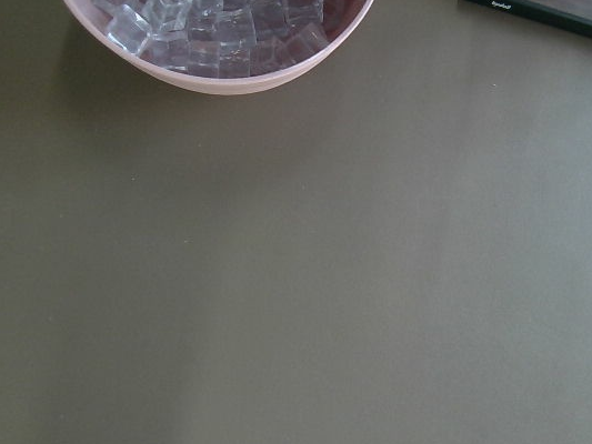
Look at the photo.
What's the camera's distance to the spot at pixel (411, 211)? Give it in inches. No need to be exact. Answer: Approximately 15 inches.
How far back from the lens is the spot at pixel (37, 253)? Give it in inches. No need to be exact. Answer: Approximately 14 inches.
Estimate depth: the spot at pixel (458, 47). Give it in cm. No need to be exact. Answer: Approximately 40 centimeters.
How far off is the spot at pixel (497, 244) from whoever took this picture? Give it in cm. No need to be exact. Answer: Approximately 38 centimeters.
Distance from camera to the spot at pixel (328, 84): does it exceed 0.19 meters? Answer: Yes.
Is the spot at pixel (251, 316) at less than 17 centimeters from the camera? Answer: No.
